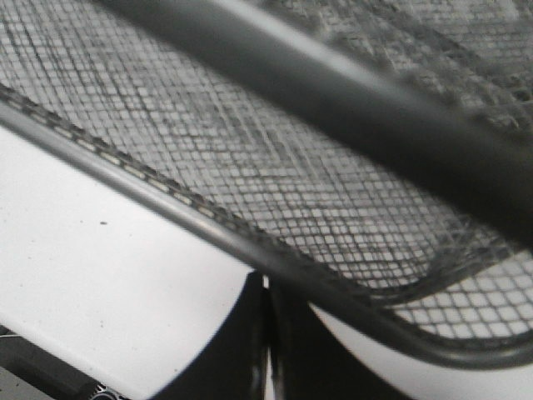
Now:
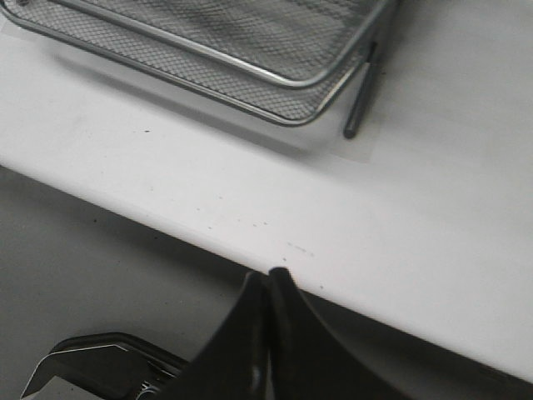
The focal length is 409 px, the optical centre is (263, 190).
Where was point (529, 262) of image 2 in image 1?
out of view
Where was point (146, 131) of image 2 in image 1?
[102, 222]
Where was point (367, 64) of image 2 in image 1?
hidden
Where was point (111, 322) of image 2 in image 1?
hidden
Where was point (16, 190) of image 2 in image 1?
out of view
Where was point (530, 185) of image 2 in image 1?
out of view
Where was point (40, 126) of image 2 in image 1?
out of view
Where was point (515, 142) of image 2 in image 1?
out of view
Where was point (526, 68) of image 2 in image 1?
out of view
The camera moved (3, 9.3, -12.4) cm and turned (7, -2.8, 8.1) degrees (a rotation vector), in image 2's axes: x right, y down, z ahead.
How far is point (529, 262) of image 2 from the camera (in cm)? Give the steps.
In image 1: out of view, so can't triangulate
Estimated depth ≈ 28.3 cm
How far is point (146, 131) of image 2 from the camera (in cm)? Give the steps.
In image 1: (102, 222)
Lens distortion: small
Without the rotation = (102, 222) rotated by (-7, 2.8, -8.1) degrees = (131, 293)
Disparity in y = 293 − 131 = 162 px
Pixels from centre = 293 − 190 = 103 px
Depth = (focal length × move down − pixels from centre × move ahead) ÷ disparity = (409 × 9.3 − 103 × (-12.4)) ÷ 162 = (3803.7 − (-1277.2)) ÷ 162 = 5080.9 ÷ 162 = 31.4 cm
